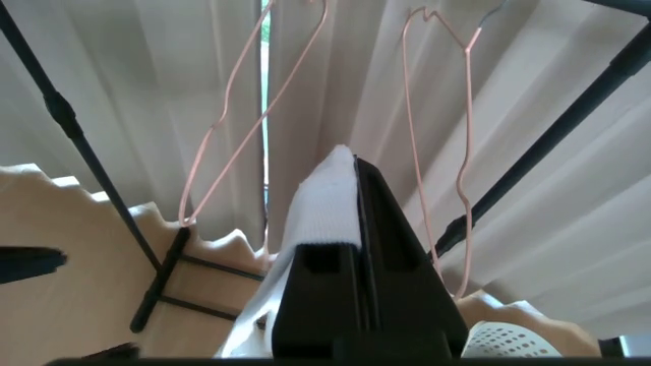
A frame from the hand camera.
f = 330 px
Depth estimate for pixel (616, 304), please. Report lengths in centimeters. Number only.
Answer:
110.2
Can you tell how far pixel (162, 333) is from the camera? Report lengths in centimeters. Number only.
Answer:
112.2
Which is closer: pixel (386, 164), pixel (28, 221)?
Answer:
pixel (386, 164)
Please tell me the depth of pixel (103, 76) as seen from the camera. Report lengths in centimeters. Number only.
Answer:
75.9
Depth of pixel (123, 89) from the viewer? Report lengths in centimeters. Number only.
Answer:
78.2
